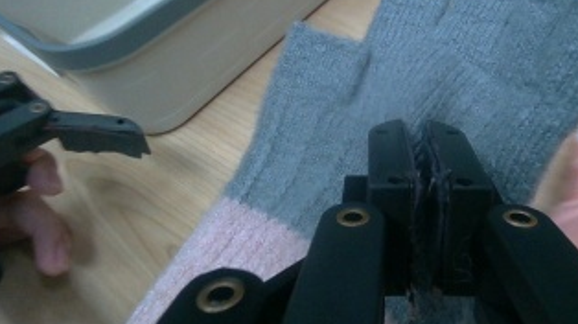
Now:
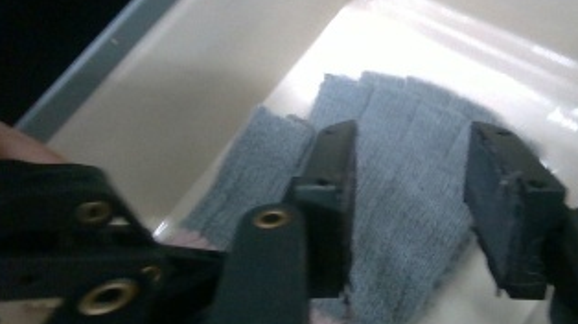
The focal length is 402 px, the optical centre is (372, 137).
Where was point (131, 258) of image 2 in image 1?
on the gripper
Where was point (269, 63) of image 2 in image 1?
out of view
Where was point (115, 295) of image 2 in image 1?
on the gripper
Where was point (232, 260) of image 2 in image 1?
on the gripper
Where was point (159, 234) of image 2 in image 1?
[95, 29]
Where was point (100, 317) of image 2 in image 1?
on the gripper
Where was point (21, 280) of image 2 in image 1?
on the gripper
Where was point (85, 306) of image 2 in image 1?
on the gripper
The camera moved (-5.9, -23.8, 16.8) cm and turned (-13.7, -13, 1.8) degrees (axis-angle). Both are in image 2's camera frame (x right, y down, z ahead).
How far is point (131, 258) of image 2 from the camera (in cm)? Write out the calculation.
In image 1: it moves with the camera, so can't triangulate
Estimated depth ≈ 7.3 cm
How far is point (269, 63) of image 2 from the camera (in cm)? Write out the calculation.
In image 1: out of view, so can't triangulate
Estimated depth ≈ 22.4 cm
